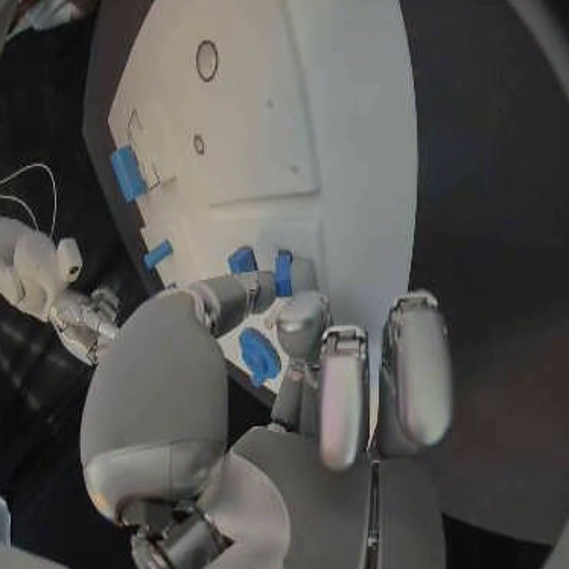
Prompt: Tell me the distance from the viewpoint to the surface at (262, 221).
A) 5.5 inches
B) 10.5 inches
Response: A) 5.5 inches

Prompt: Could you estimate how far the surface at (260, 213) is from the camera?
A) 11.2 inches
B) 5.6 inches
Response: B) 5.6 inches

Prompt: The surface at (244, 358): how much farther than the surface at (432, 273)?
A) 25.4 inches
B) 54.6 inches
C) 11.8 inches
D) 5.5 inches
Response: D) 5.5 inches

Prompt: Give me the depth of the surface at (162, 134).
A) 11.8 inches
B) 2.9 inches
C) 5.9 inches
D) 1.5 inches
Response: C) 5.9 inches

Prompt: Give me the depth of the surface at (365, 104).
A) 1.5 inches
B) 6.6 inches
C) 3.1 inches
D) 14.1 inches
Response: C) 3.1 inches

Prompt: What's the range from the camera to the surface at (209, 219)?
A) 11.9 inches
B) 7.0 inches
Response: B) 7.0 inches

